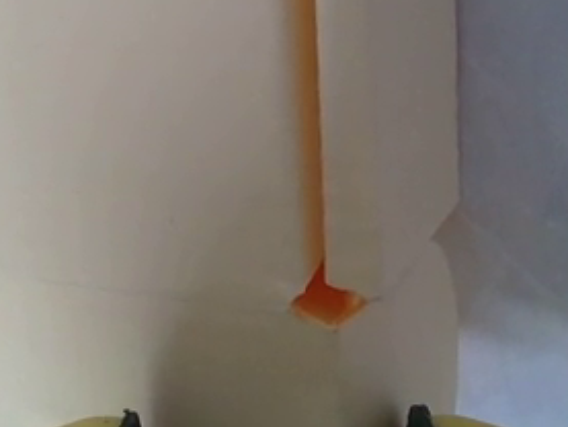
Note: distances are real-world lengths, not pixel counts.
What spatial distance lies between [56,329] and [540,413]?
2.70 inches

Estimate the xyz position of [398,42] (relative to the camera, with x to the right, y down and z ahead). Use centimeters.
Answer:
(1.2, -1.8, 8.3)

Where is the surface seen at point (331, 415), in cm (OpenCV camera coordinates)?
(0.5, 2.0, 8.4)

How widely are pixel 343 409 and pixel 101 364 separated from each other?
30mm

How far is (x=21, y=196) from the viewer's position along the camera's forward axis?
0.093 metres

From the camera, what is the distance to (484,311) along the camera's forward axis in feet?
0.387

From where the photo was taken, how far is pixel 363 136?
77 mm

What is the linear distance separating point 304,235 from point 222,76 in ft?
0.057

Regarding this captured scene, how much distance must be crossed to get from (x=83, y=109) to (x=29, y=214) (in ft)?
0.050

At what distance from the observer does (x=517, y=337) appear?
0.117 metres

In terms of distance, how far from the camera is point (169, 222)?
3.36 inches

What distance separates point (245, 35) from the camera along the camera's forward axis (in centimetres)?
7.7

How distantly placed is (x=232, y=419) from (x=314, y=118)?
0.115 feet

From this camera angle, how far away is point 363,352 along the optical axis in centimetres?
8.6

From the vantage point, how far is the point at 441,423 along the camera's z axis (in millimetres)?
87

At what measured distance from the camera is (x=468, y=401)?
122 mm

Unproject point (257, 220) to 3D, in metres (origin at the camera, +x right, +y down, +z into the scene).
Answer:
(-0.003, 0.001, 0.081)
